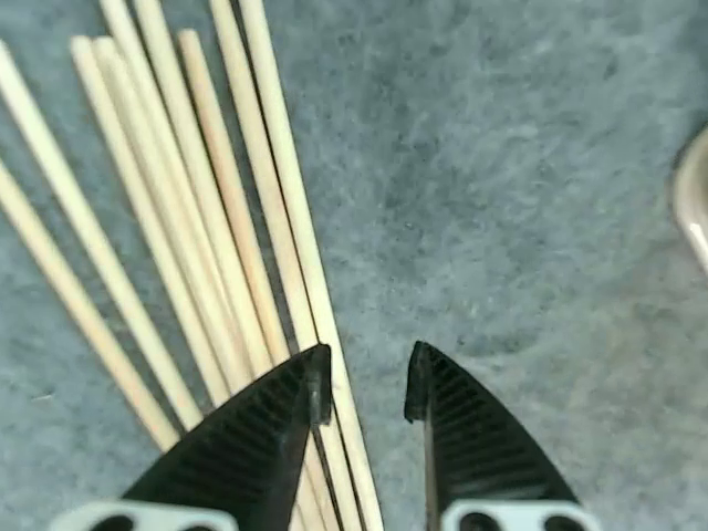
What's the depth to the chopsticks at pixel (188, 220)? A rough figure will do. Answer in a sentence. Answer: The distance from the camera to the chopsticks at pixel (188, 220) comes out to 5 inches.
What's the depth to the surface at (291, 398)? A rough figure will do. Answer in a sentence. Answer: The surface at (291, 398) is at a depth of 4 inches.
Order the surface at (477, 122) and the surface at (97, 454) by distance to the camera: which is closest? Answer in a sentence. Answer: Comparing how far the surface at (477, 122) and the surface at (97, 454) are from the camera, the nearer is the surface at (477, 122).
distance camera the surface at (399, 23)
A rough figure will do. Answer in a sentence. Answer: From the lens, the surface at (399, 23) is about 5 inches away.
Quick sanity check: the surface at (66, 226) more than 10 inches out from the camera? Answer: No
Q: distance between the surface at (97, 454) and the chopsticks at pixel (188, 220)? A rough figure will do. Answer in a sentence. Answer: The estimated distance from the chopsticks at pixel (188, 220) to the surface at (97, 454) is 3 inches.
Find which of the surface at (181, 218) and the surface at (524, 513) lies farther from the camera. Answer in a sentence. Answer: Of the surface at (181, 218) and the surface at (524, 513), the one with the larger depth is the surface at (181, 218).
